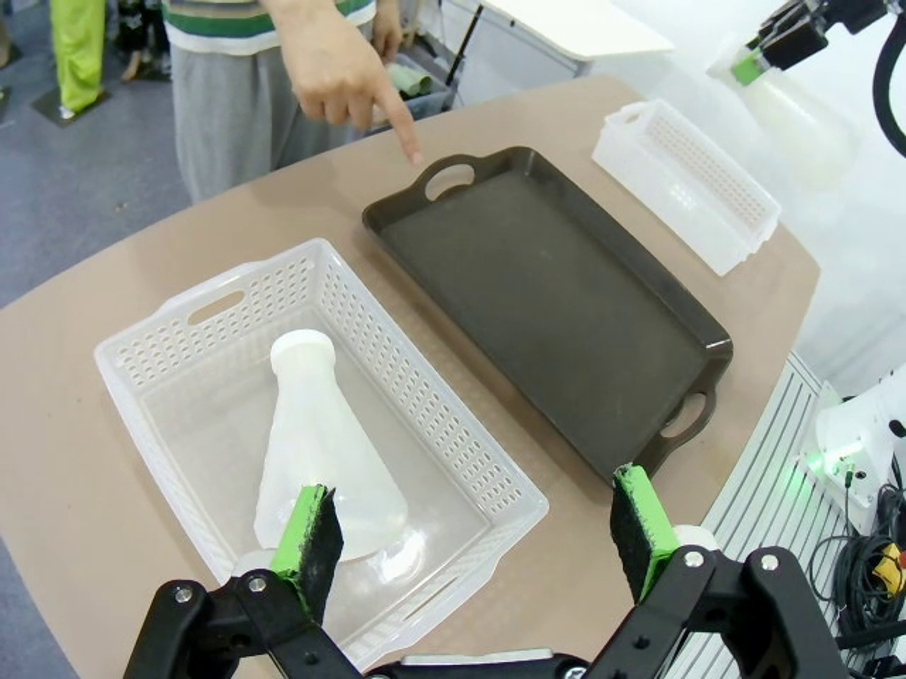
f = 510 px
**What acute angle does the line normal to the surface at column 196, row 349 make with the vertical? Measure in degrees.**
83

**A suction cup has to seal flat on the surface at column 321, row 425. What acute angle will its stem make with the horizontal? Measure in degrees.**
69

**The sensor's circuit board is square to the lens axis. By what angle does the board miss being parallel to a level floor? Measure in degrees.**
35

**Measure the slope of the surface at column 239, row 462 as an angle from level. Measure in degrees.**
0

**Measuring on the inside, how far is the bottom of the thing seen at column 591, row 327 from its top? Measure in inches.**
0.9

